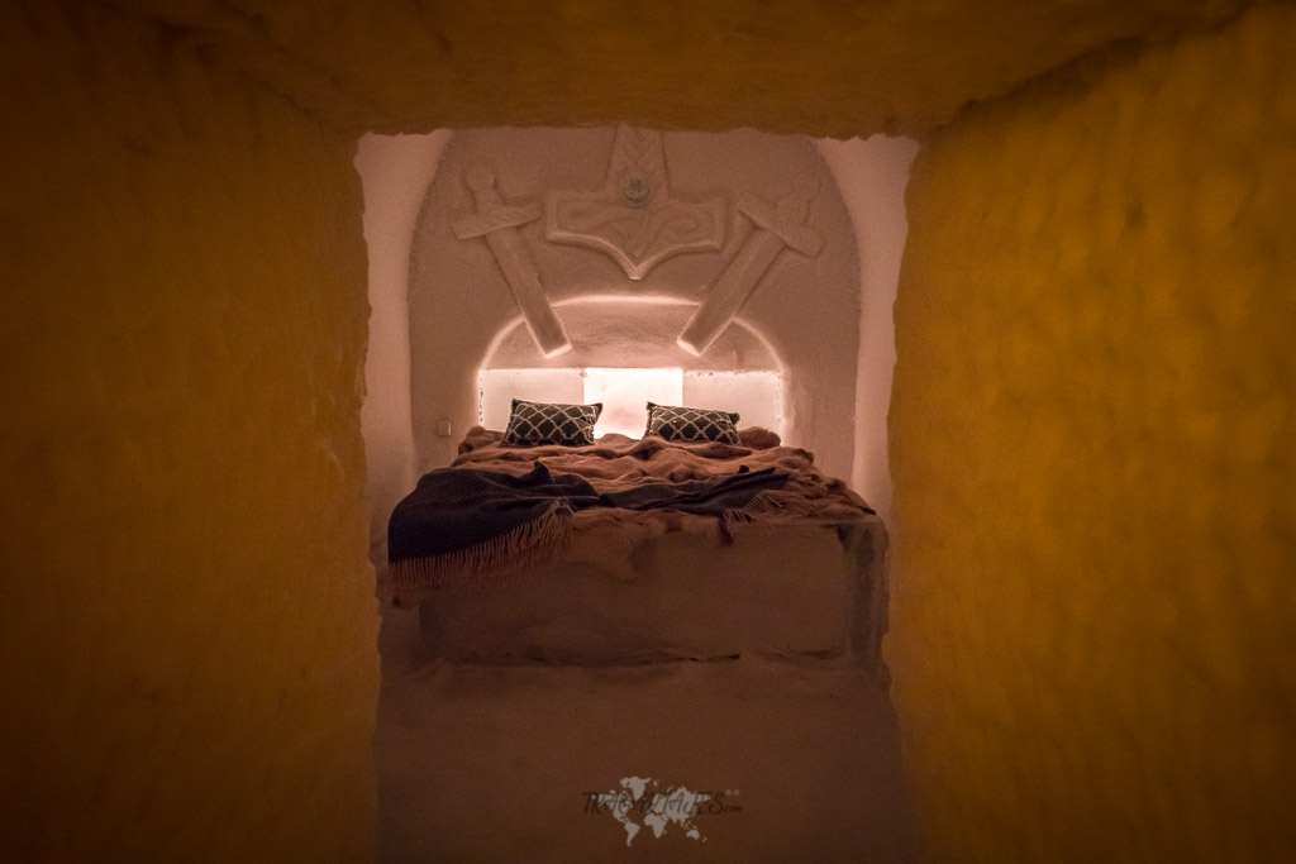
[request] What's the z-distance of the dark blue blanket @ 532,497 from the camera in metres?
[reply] 3.53 m
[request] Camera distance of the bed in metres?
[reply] 3.45 m
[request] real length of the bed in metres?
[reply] 1.91 m
